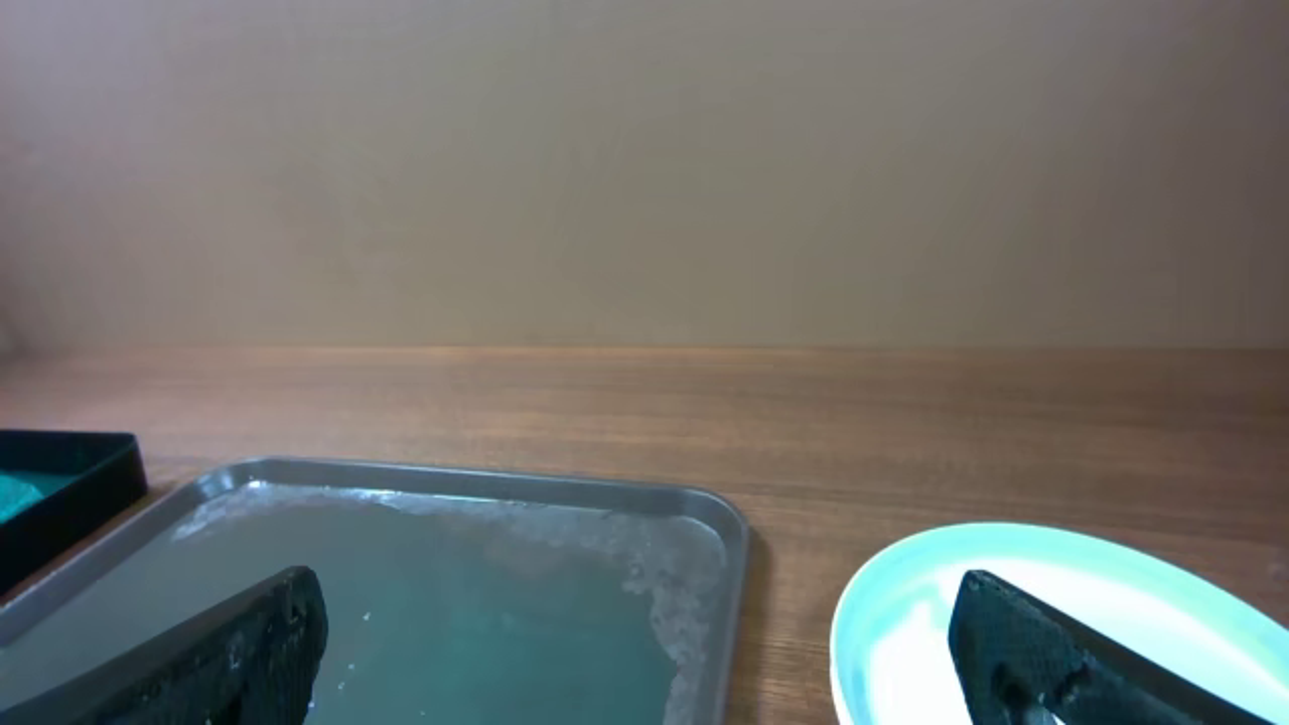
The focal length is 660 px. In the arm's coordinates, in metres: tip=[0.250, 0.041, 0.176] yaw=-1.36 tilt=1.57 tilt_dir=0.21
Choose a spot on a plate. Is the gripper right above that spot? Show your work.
Plate: pixel (1120, 599)
Where the gripper would land: below the image
Gap right in the image ≈ 0.207 m
Gap up in the image ≈ 0.157 m
Image right, in the arm's axes = (cos(yaw), sin(yaw)) = (cos(-1.36), sin(-1.36)) = (0.209, -0.978)
Image up, in the arm's axes = (-sin(yaw), cos(yaw)) = (0.978, 0.209)
Move = gap right · image right + gap up · image up = 0.207 · (0.209, -0.978) + 0.157 · (0.978, 0.209) = (0.197, -0.170) m
Goal = tip + move = (0.250, 0.041) + (0.197, -0.170) = (0.447, -0.129) m
Distance to move = √(0.197² + (-0.170)²) = 0.260 m
Lined up (within 0.02 m)? 0.260 ≥ 0.02, so no
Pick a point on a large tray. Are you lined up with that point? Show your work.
Large tray: pixel (446, 585)
Where the gripper would land: below the image
Gap right in the image ≈ -0.128 m
Gap up in the image ≈ 0.207 m
Image right, in the arm's axes = (cos(yaw), sin(yaw)) = (cos(-1.36), sin(-1.36)) = (0.209, -0.978)
Image up, in the arm's axes = (-sin(yaw), cos(yaw)) = (0.978, 0.209)
Move = gap right · image right + gap up · image up = -0.128 · (0.209, -0.978) + 0.207 · (0.978, 0.209) = (0.176, 0.168) m
Goal = tip + move = (0.250, 0.041) + (0.176, 0.168) = (0.426, 0.209) m
Distance to move = √(0.176² + 0.168²) = 0.243 m
Lined up (within 0.02 m)? 0.243 ≥ 0.02, so no
